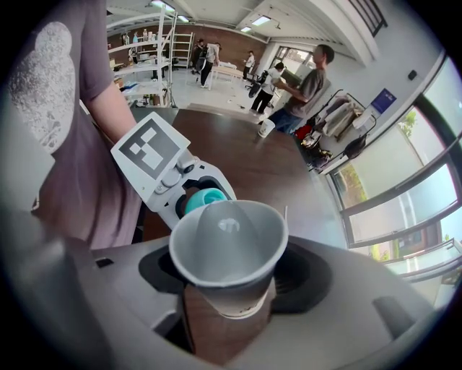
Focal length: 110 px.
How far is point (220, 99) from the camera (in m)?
2.710
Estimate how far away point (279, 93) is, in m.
3.535
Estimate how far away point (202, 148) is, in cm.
44.1
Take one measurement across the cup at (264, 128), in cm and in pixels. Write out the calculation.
Actual size ≈ 10.4 cm
Endpoints: (259, 135), (271, 120)
Size in the image = √((271 − 259)² + (135 − 120)²) = 19 px
